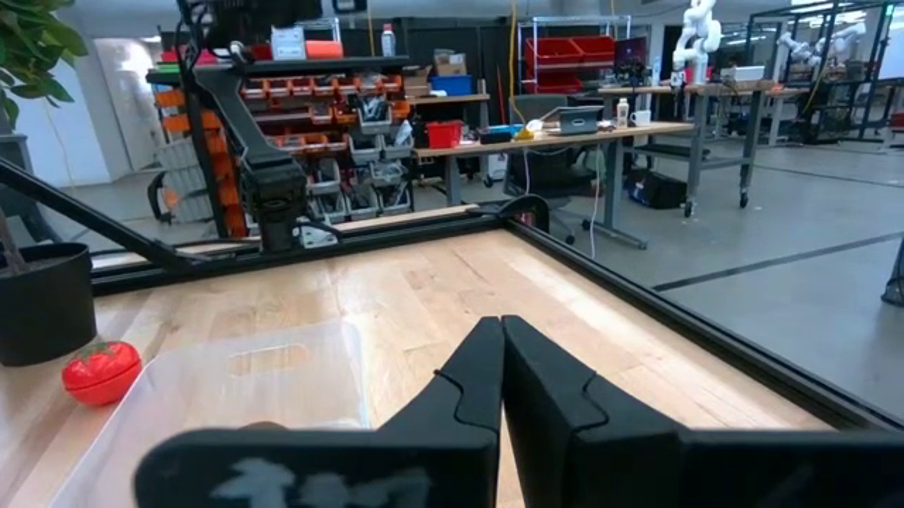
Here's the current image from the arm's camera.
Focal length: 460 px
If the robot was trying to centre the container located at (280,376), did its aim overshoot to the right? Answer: Yes.
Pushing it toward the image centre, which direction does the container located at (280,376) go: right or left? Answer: Right.
